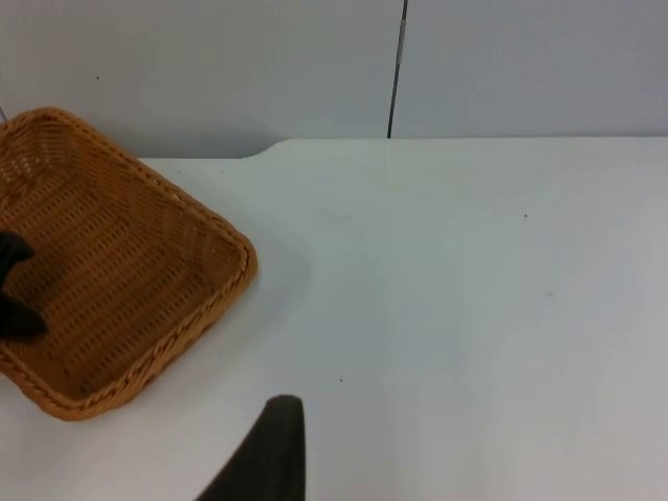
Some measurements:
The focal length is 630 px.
the spot at pixel column 448, row 411 distance from viewpoint (metres) ... 0.503
the spot at pixel column 143, row 359 distance from viewpoint (metres) ... 0.446
the grey partition wall at column 210, row 63 distance from viewpoint (metres) ... 0.606
the basket at column 116, row 283 distance from viewpoint (metres) ... 0.564
the spot at pixel column 184, row 264 distance from viewpoint (metres) ... 0.577
the spot at pixel column 503, row 71 distance from viewpoint (metres) ... 0.621
